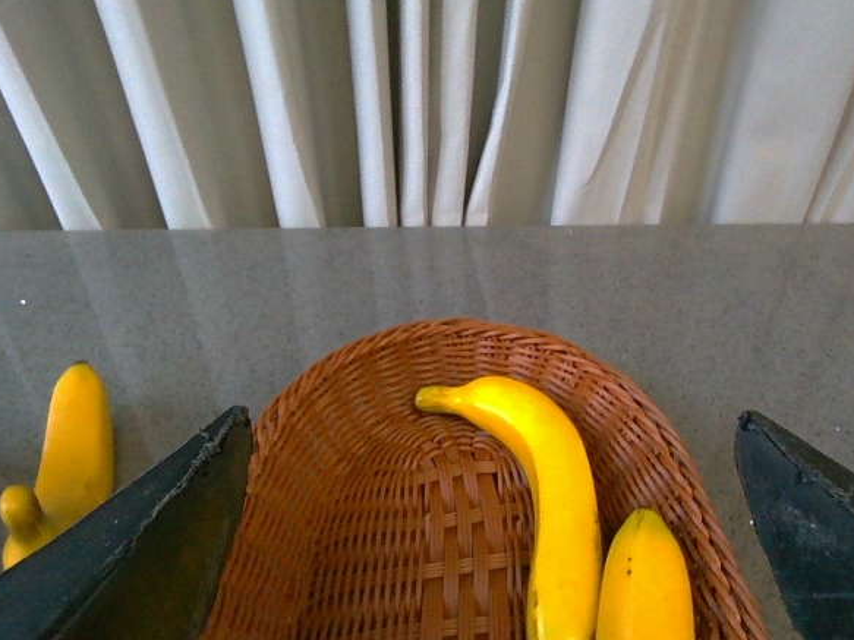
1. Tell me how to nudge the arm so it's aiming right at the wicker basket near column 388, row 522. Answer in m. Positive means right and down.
[-0.040, 0.202]
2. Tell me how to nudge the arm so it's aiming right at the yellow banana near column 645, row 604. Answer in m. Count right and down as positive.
[0.071, 0.151]
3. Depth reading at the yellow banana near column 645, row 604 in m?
0.229
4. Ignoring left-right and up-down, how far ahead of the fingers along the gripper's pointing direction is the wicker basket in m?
0.141
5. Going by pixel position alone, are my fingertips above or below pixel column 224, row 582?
above
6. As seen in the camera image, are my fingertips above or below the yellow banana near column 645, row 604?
above
